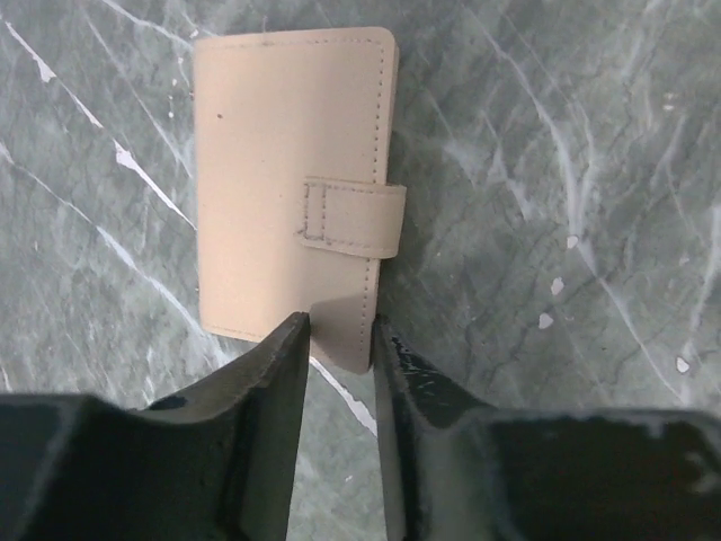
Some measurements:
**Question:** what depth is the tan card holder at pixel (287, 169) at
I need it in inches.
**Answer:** approximately 5.6 in

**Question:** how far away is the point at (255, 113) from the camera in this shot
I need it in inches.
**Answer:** approximately 5.7 in

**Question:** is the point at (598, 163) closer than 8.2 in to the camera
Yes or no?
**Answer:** yes

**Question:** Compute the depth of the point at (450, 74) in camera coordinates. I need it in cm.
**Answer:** approximately 13.5 cm

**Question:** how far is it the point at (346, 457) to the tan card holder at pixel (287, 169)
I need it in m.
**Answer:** approximately 0.107 m

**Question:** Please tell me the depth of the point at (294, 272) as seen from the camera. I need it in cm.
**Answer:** approximately 15.0 cm

